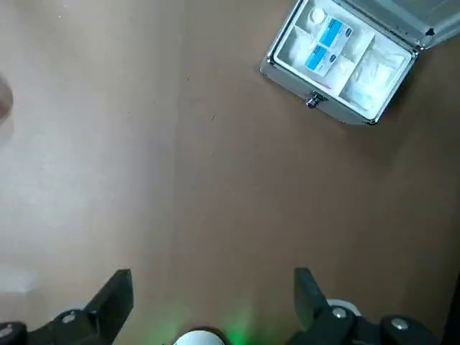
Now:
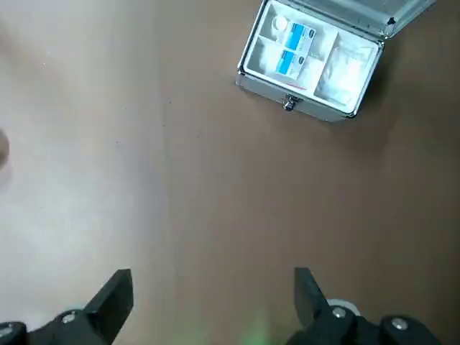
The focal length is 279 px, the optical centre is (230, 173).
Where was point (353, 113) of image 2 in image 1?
[375, 120]
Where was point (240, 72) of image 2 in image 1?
[269, 61]
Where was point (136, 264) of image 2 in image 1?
[133, 237]
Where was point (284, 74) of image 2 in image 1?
[313, 69]
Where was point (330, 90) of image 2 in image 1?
[355, 93]
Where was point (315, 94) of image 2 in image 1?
[340, 95]
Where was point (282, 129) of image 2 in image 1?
[298, 123]
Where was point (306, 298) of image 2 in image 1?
on the gripper
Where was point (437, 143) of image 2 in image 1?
[444, 160]
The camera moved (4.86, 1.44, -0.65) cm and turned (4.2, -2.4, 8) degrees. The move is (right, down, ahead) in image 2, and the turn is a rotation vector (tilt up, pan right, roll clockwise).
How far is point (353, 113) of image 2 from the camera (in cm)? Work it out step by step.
Match in image 1: (375, 120)
Lens distortion: small
Without the rotation = (375, 120) rotated by (-4.2, 2.4, -8) degrees = (380, 119)
Parallax in x = 380 - 353 = 27 px
Pixels from centre = 380 - 230 = 150 px
Depth = (focal length * move right - pixels from centre * move ahead) / parallax = (279 * 4.86 - 150 * (-0.65)) / 27 = (1355.94 - (-97.5)) / 27 = 1453.44 / 27 = 53.8 cm
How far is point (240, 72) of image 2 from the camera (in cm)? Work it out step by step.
Match in image 1: (269, 61)
Lens distortion: small
Without the rotation = (269, 61) rotated by (-4.2, 2.4, -8) degrees = (265, 79)
Parallax in x = 265 - 240 = 25 px
Pixels from centre = 265 - 230 = 35 px
Depth = (focal length * move right - pixels from centre * move ahead) / parallax = (279 * 4.86 - 35 * (-0.65)) / 25 = (1355.94 - (-22.75)) / 25 = 1378.69 / 25 = 55.1 cm
